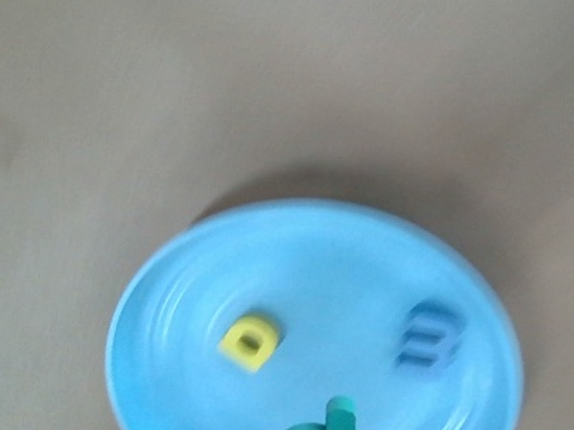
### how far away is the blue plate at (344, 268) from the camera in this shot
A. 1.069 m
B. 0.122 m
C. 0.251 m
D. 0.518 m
C

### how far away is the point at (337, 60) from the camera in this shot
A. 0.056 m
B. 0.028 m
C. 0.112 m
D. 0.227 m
D

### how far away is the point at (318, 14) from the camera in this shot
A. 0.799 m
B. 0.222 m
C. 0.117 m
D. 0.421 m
B

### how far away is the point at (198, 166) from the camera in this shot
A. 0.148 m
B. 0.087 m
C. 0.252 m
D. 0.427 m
C

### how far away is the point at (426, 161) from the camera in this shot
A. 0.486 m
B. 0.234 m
B

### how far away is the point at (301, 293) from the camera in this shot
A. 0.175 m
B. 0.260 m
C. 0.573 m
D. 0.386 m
B

